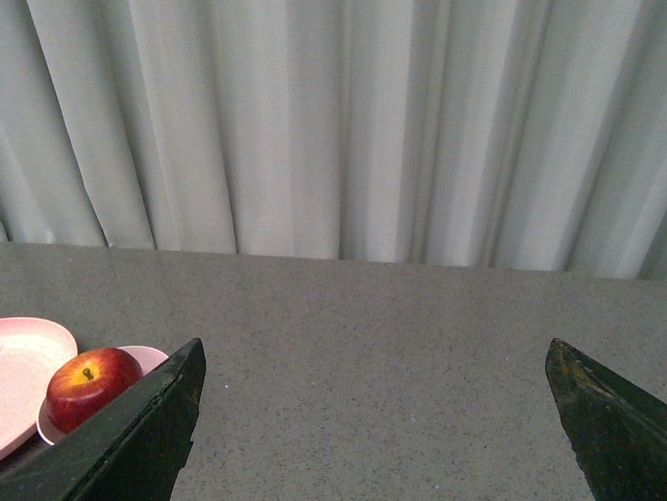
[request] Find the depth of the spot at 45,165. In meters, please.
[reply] 0.632 m
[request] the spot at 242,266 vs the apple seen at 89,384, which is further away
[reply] the spot at 242,266
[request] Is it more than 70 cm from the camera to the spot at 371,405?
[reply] no
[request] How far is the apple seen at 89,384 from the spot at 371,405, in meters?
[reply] 0.269 m
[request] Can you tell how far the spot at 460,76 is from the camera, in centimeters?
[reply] 57.0 cm
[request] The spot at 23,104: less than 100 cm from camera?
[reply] yes
